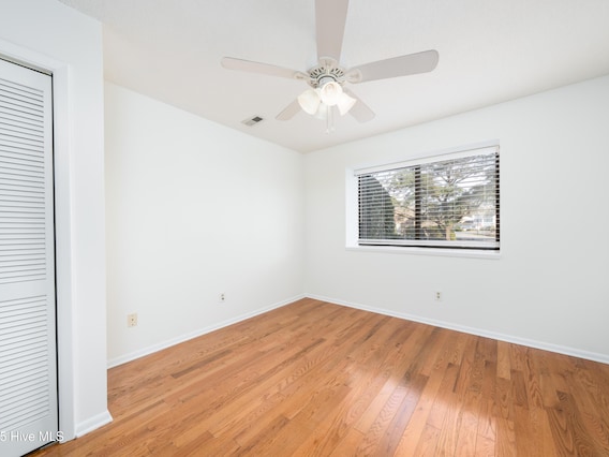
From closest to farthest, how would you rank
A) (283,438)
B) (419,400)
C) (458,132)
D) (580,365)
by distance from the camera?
(283,438) → (419,400) → (580,365) → (458,132)

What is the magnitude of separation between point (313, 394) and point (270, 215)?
7.79ft

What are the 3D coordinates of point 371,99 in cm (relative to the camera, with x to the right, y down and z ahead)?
(64, -123, 233)

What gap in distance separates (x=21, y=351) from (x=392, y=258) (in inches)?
127

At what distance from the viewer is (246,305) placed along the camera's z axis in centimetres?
323

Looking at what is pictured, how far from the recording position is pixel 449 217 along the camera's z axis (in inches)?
115

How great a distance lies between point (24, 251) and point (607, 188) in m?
4.08

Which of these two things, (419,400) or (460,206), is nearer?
(419,400)

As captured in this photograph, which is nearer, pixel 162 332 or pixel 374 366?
pixel 374 366

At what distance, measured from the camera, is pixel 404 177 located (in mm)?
3307

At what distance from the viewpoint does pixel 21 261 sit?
52.1 inches

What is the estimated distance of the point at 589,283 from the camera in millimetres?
2062

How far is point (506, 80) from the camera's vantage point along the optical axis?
2045 millimetres

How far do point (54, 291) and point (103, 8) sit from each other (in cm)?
162

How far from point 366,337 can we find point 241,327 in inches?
56.4

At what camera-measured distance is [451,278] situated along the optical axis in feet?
8.99

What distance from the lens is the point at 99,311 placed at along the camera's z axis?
1.54 metres

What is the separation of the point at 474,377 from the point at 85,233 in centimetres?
289

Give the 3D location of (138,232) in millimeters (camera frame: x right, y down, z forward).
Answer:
(-1543, 37, 2341)

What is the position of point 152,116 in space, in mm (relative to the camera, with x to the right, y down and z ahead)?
(-1456, -1077, 2410)

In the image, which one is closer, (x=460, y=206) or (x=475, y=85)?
(x=475, y=85)

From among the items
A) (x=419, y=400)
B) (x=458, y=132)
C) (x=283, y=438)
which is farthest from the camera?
(x=458, y=132)

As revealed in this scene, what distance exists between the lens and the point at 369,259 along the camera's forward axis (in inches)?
134
